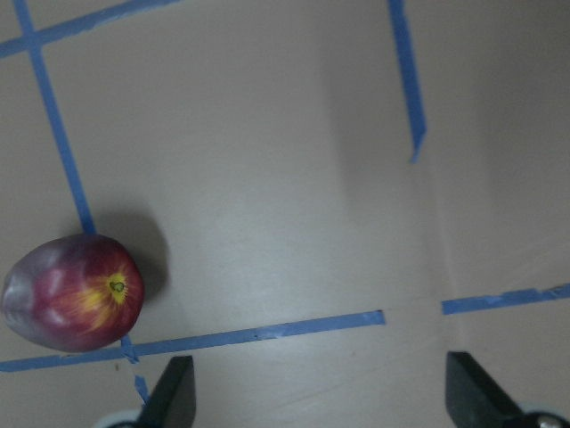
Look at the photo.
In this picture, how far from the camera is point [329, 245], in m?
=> 0.281 m
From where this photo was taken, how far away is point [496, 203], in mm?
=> 258 mm
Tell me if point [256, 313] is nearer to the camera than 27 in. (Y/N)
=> Y
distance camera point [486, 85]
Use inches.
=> 9.7 in
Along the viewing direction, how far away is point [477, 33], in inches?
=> 9.5 in
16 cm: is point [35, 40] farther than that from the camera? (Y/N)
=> Y
